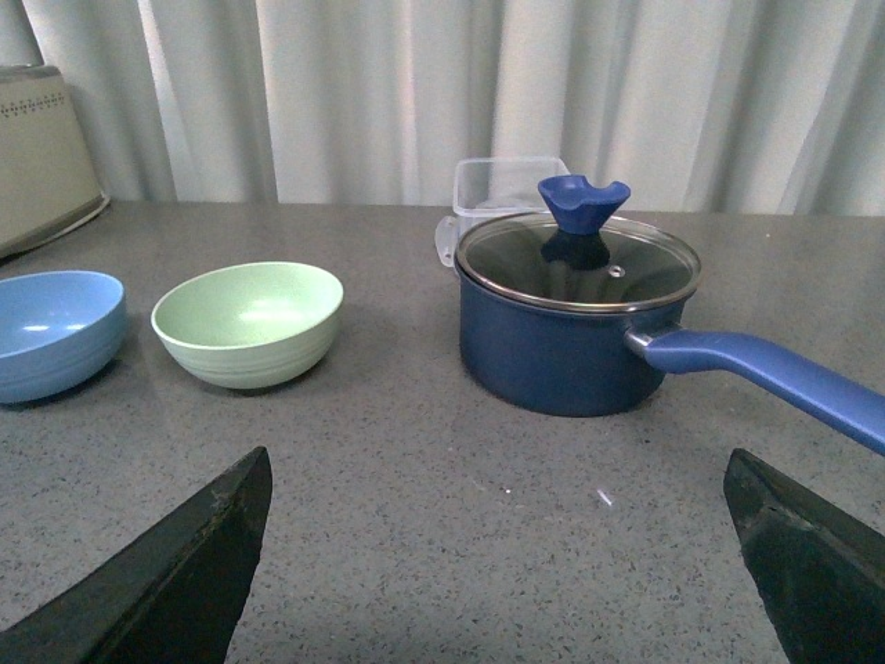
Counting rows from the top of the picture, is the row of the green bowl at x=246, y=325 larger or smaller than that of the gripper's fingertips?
smaller
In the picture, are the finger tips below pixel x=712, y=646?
no
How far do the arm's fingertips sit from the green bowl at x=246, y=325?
approx. 0.390 m
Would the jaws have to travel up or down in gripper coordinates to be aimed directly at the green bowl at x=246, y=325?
down
